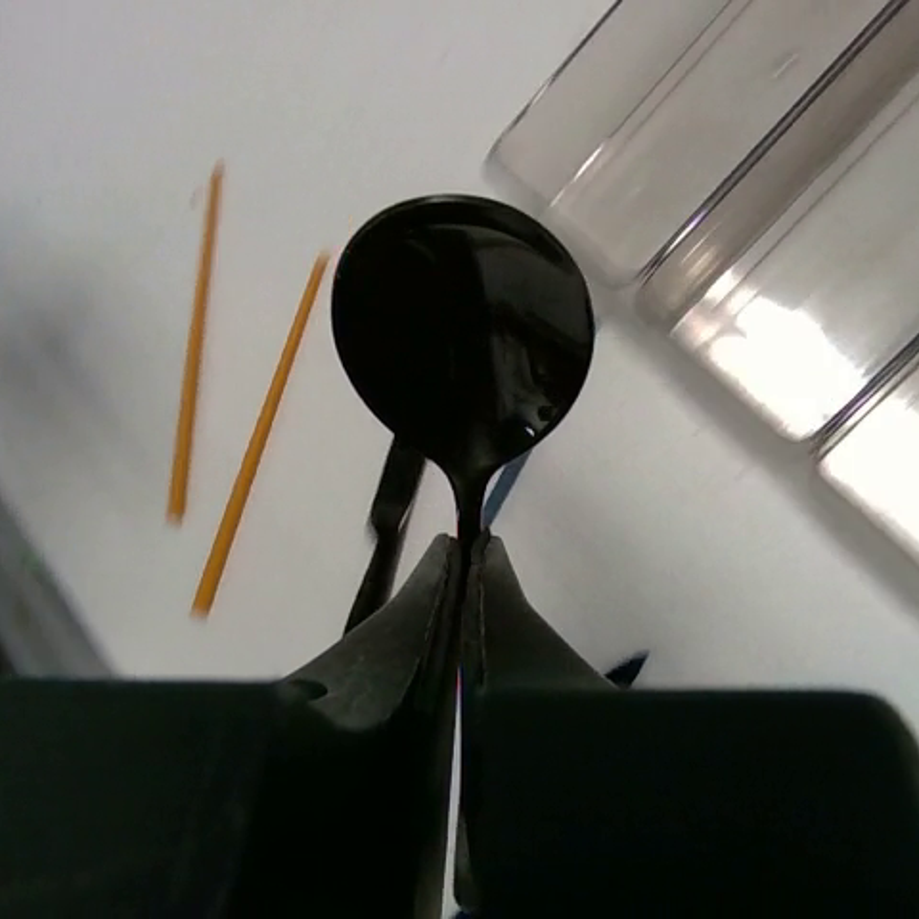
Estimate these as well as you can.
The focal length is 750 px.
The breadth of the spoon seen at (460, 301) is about 3.9 cm.
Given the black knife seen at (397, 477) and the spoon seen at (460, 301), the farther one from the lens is the black knife.
